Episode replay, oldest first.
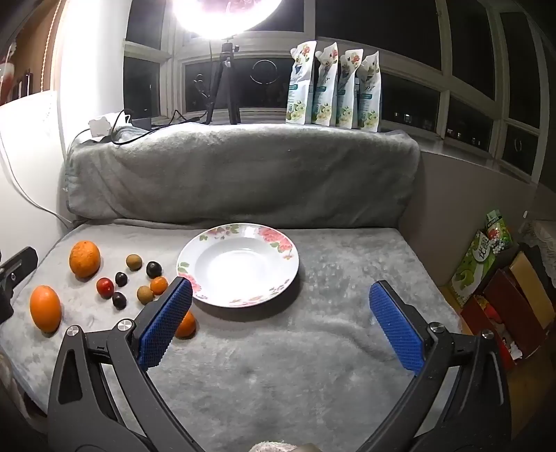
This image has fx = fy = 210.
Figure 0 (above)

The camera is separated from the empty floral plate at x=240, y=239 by 365 millimeters.
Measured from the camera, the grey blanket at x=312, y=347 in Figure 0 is 210 millimeters away.
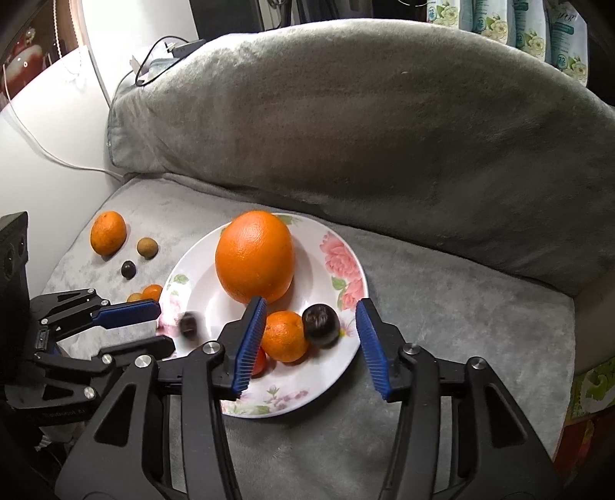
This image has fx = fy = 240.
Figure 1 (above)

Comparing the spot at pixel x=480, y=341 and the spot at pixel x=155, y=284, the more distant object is the spot at pixel x=155, y=284.
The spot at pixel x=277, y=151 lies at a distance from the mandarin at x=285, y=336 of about 160 millimeters.
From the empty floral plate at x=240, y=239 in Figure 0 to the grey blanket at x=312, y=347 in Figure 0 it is 218 millimeters.
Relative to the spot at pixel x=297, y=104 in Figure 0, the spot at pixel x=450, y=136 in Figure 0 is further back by 549 millimeters.
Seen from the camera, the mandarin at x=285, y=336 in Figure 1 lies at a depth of 145 millimeters.
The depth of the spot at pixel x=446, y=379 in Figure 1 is 61 millimeters.
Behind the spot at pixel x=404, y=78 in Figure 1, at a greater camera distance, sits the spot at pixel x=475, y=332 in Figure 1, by 33 millimeters.
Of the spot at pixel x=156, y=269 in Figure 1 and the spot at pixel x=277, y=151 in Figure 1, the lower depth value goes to the spot at pixel x=277, y=151 in Figure 1.
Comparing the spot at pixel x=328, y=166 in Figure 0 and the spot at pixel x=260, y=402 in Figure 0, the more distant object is the spot at pixel x=328, y=166 in Figure 0.
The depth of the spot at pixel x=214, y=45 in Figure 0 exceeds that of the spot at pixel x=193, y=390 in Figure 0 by 634 millimeters.
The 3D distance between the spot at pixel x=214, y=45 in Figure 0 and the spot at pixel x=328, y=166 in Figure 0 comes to 990 millimeters.
